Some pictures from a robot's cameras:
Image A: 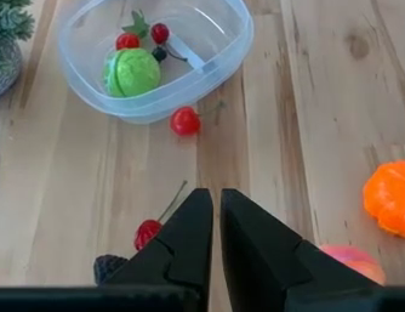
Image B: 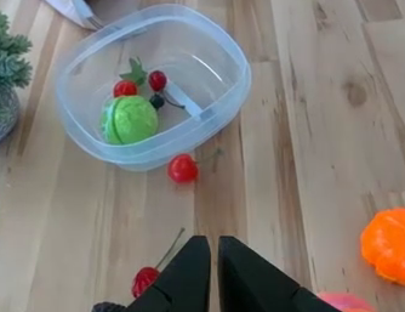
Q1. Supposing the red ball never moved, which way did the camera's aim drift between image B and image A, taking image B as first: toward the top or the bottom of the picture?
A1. The bottom

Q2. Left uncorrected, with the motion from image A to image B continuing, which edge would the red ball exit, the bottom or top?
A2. Bottom

